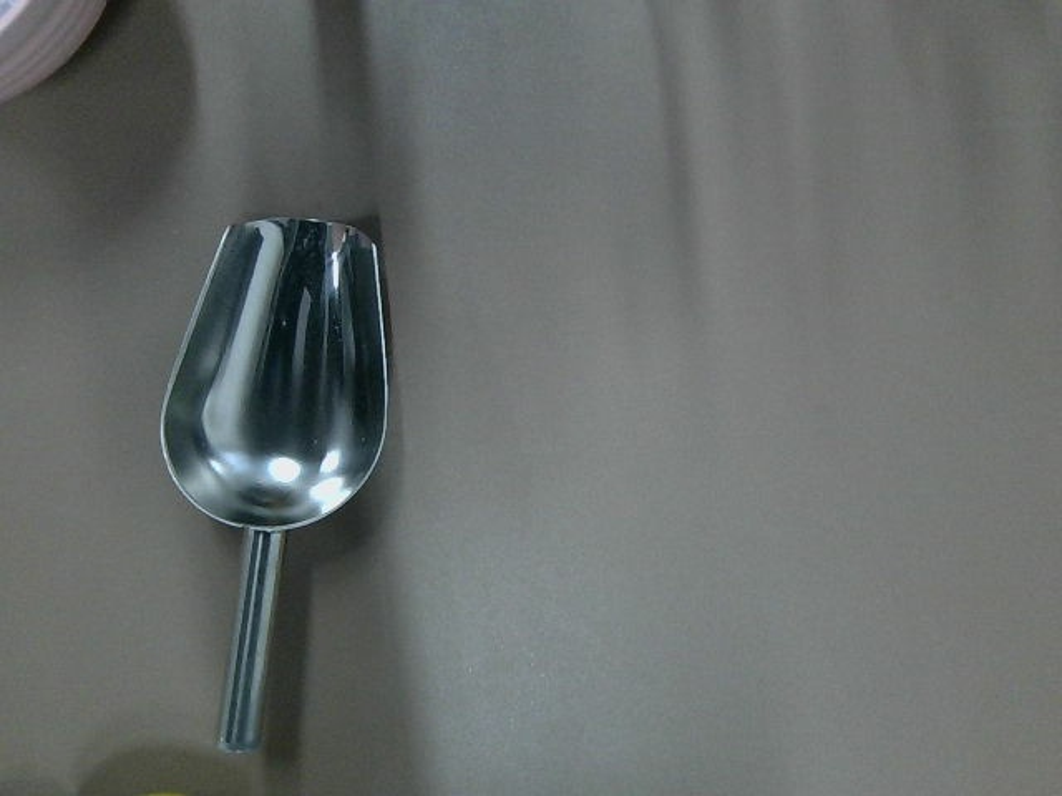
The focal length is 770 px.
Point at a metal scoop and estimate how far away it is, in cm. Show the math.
Position in the image: (274, 407)
Edges: (163, 447), (339, 506)
Span in the image = sqrt((339 - 163)^2 + (506 - 447)^2) = 186 px
Physical span: about 8.0 cm
Distance = focal length * physical span / span in the image = 770 * 8.0 / 186 = 33.1 cm
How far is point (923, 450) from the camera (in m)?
0.392
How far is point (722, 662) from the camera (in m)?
0.391
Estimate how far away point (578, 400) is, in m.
0.383
